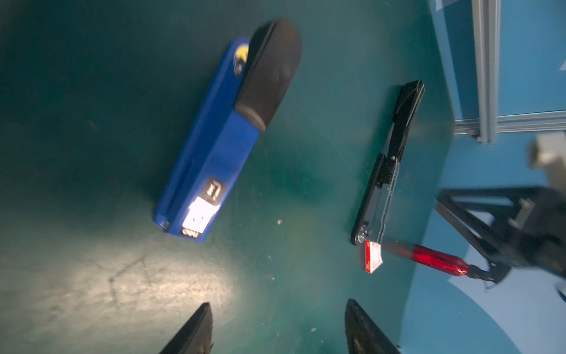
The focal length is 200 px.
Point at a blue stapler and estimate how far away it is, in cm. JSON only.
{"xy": [215, 147], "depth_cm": 11.9}
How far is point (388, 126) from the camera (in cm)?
35.2
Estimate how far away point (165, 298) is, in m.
0.16
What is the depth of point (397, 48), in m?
0.33
